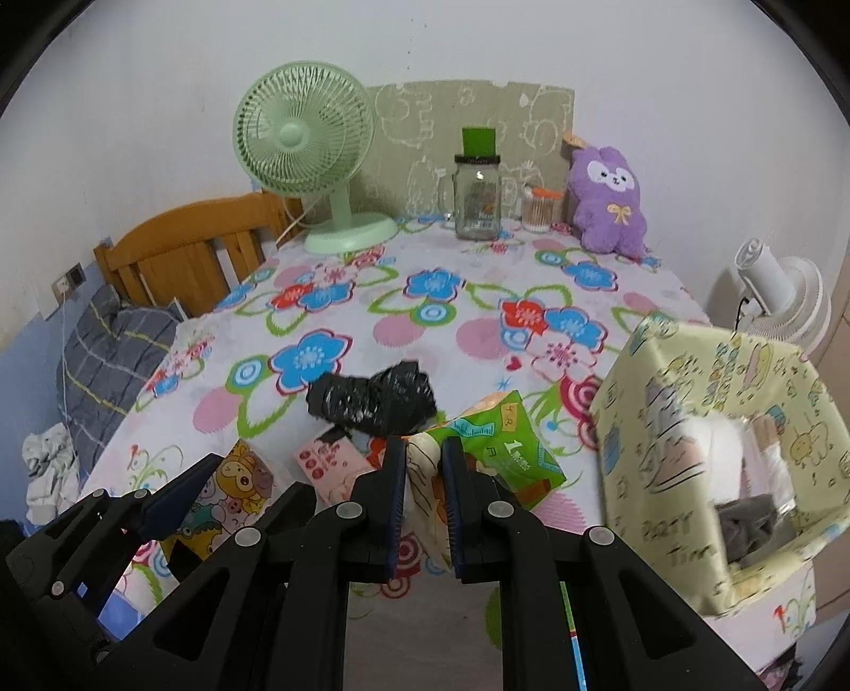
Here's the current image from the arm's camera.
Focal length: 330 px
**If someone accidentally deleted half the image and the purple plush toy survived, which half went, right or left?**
Left

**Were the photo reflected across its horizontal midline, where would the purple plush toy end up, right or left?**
Right

